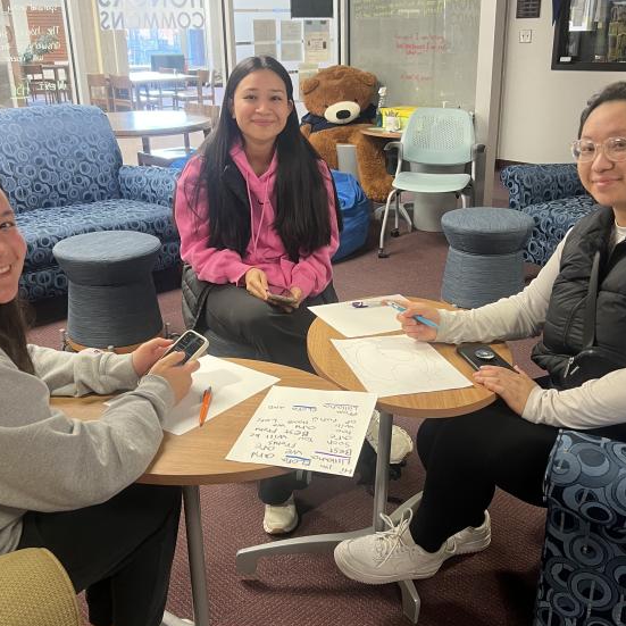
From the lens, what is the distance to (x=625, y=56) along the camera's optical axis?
5.34 meters

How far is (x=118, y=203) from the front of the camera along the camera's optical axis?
3985 mm

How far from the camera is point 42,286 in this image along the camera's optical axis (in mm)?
3441

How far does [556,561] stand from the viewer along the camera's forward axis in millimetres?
1329

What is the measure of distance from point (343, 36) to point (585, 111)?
488cm

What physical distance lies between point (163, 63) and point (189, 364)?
4506 millimetres

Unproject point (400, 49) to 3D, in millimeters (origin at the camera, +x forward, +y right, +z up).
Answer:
(5753, 709, 2133)

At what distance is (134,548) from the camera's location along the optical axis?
1.20 metres

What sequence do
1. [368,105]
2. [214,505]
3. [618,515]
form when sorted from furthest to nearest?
[368,105]
[214,505]
[618,515]

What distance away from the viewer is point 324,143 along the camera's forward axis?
17.3ft

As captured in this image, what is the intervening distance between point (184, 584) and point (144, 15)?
4436 millimetres

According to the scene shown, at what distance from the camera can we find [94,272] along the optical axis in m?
2.90

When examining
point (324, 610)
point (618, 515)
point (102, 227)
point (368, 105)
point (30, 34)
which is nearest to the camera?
point (618, 515)

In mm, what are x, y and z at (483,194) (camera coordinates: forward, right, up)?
(4770, 1151, 797)

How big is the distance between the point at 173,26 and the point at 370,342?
439 centimetres

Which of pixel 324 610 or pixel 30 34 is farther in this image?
pixel 30 34

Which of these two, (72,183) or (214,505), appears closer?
(214,505)

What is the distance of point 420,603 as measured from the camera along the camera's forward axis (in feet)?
5.59

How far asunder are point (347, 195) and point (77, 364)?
3.33 m

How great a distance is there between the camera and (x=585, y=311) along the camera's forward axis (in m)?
1.51

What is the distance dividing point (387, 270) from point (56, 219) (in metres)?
1.89

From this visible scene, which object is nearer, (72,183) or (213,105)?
(72,183)

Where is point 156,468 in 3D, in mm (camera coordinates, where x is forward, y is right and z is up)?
(1134, -254, -252)
